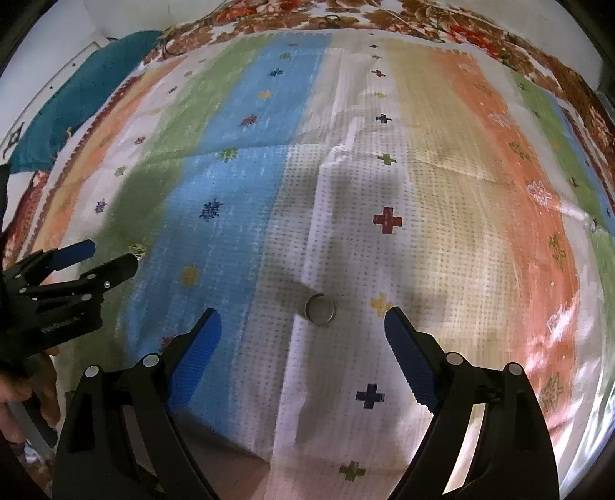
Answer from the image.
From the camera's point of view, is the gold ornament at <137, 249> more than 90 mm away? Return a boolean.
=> True
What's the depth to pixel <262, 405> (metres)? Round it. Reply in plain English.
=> The range from the camera to pixel <262, 405> is 0.12 m.
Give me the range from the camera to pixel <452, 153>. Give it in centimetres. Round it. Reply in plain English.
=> Seen from the camera, pixel <452, 153> lies at a depth of 17 cm.
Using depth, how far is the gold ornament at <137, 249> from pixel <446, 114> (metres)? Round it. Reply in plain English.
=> Pixel <446, 114> lies at a distance from the gold ornament at <137, 249> of about 0.35 m.
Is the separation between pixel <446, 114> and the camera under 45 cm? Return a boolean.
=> True
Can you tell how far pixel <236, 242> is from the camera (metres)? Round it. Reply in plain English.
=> The distance from the camera to pixel <236, 242> is 0.17 m.
